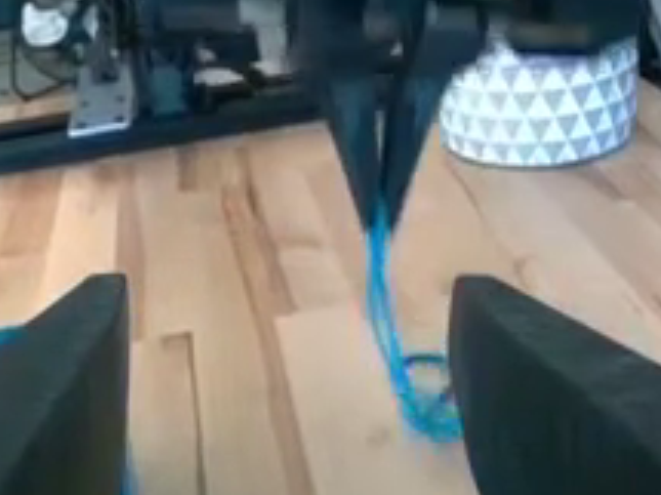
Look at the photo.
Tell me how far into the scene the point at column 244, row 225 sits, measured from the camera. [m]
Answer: About 0.643 m.
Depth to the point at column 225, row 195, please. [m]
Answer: 0.682 m.
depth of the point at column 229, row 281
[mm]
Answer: About 584 mm from the camera.
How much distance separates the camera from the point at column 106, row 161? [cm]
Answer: About 76.0 cm from the camera.
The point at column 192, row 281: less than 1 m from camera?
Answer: yes
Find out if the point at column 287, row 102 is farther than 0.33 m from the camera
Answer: yes
